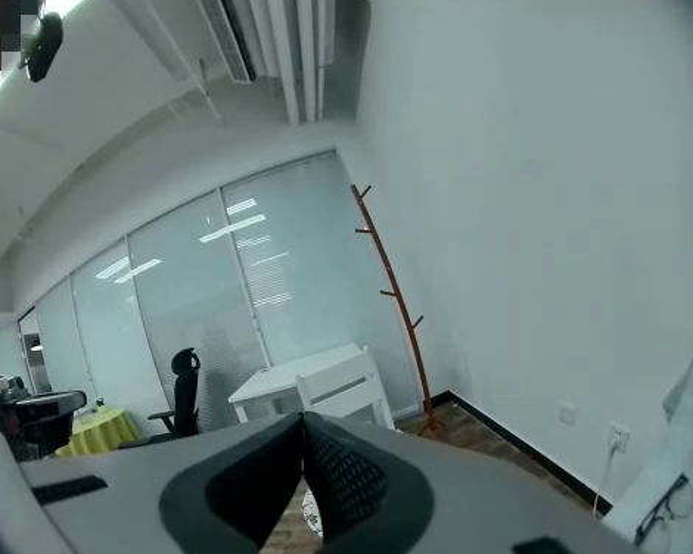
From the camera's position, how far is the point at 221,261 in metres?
1.564

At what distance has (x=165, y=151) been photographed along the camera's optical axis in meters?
1.586

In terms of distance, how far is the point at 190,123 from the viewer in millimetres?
1639

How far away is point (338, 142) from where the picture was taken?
5.837 feet

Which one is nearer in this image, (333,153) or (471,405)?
(471,405)

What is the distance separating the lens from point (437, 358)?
164.9 centimetres

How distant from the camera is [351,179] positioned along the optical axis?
1.754m

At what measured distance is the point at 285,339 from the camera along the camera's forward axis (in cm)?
155.9

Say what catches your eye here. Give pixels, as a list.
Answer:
- chair (344, 388)

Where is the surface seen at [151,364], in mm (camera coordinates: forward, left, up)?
(1373, 1666, -734)

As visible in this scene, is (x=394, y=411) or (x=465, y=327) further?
(x=394, y=411)

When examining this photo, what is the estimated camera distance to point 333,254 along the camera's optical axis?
66.11 inches

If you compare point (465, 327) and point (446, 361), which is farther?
point (446, 361)

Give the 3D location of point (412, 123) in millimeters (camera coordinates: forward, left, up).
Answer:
(1160, -393, 873)

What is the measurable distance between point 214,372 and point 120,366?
1.060m

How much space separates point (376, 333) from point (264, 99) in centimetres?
232.1

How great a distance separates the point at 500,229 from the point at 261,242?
58.78 inches

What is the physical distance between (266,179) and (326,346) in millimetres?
1427
